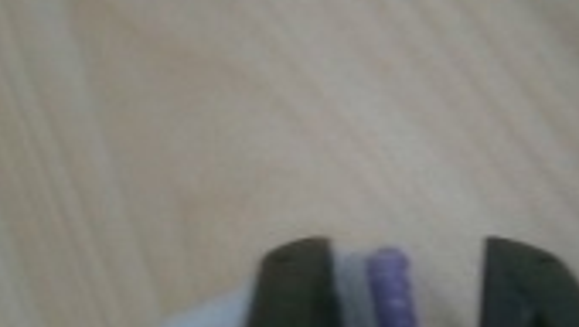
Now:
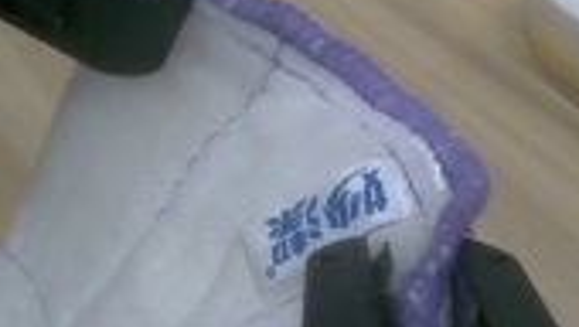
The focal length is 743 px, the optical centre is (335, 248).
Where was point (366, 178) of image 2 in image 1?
out of view
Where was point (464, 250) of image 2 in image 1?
on the gripper
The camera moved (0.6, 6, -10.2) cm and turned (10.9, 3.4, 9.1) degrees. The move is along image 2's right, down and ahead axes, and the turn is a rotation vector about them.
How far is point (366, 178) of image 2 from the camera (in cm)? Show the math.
Match in image 1: out of view, so can't triangulate
Depth by eye ≈ 10.3 cm
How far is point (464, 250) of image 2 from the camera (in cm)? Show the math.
Match in image 1: it moves with the camera, so can't triangulate
Depth by eye ≈ 9.7 cm
